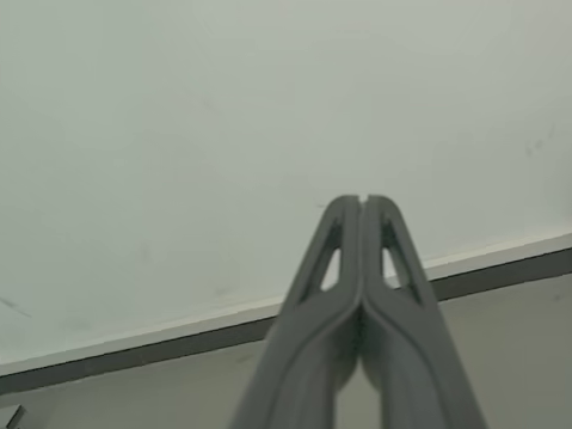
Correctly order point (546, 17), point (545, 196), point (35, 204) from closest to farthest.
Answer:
point (546, 17), point (545, 196), point (35, 204)

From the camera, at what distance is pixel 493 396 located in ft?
2.168

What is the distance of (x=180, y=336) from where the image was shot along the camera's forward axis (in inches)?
37.34

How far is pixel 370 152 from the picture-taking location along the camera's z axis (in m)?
0.711

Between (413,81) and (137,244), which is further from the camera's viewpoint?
(137,244)

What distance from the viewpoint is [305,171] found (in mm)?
745

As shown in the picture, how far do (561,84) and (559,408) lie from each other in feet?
1.179

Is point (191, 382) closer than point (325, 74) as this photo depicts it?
No

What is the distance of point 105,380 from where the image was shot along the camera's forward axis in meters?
1.019

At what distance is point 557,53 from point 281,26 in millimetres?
308

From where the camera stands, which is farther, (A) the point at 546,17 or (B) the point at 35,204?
(B) the point at 35,204

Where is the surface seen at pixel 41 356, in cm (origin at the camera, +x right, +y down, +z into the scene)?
(-40.6, 23.6, 104.5)

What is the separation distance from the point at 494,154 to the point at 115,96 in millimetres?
469

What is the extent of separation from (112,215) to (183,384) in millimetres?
281

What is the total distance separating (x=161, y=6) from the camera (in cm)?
66.1

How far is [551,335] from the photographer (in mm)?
690

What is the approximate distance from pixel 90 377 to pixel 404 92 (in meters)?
0.728

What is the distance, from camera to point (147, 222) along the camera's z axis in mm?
842

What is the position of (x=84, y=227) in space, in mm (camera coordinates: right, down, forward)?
(-284, 17, 869)

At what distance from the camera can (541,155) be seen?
2.189ft

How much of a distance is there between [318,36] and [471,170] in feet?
0.811

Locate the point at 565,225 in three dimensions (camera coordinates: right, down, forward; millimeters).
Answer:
(359, 15, 714)

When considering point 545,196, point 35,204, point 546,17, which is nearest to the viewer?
point 546,17
